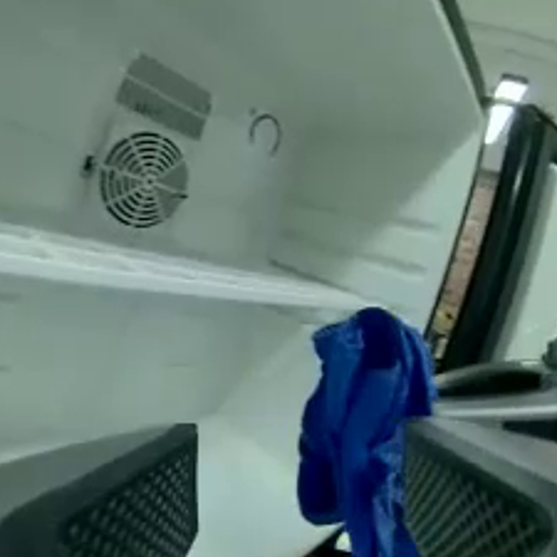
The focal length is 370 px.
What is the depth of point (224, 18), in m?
0.271
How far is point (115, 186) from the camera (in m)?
0.280
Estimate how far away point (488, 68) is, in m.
2.685
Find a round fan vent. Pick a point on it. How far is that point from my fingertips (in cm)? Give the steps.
Where the fingertips would meet: at (316, 406), depth ≈ 11.0 cm
Round fan vent: at (142, 179), depth ≈ 29.5 cm
Forward = object depth - fingertip depth = 29.5 - 11.0 = 18.5 cm
Right of the fingertips ≈ -13.0 cm
Down from the fingertips ≈ -9.9 cm
Straight-line distance = sqrt(forward^2 + right^2 + down^2) = sqrt(18.5^2 + (-13.0)^2 + (-9.9)^2) = 24.7 cm
